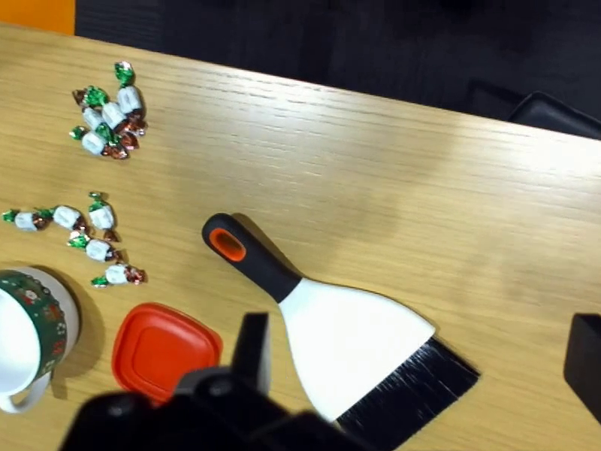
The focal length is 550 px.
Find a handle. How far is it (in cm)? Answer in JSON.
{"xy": [228, 237], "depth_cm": 52.3}
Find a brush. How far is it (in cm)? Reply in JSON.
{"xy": [381, 374], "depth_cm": 54.7}
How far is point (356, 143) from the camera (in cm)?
49.8
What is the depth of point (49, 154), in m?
0.562
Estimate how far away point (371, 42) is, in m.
1.221
